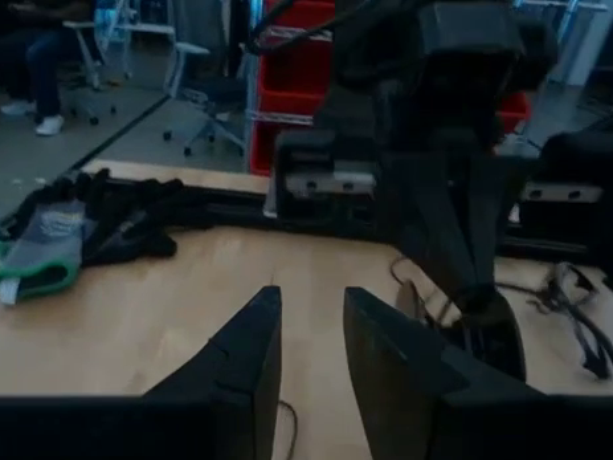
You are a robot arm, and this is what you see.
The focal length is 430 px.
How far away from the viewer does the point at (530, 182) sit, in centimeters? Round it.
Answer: about 24 cm
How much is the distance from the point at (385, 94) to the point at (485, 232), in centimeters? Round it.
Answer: about 10 cm
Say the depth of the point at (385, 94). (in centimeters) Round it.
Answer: about 25 cm
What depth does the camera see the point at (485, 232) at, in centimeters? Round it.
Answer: about 19 cm
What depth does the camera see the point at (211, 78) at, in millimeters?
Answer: about 2902 mm
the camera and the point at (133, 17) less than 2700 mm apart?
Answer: no
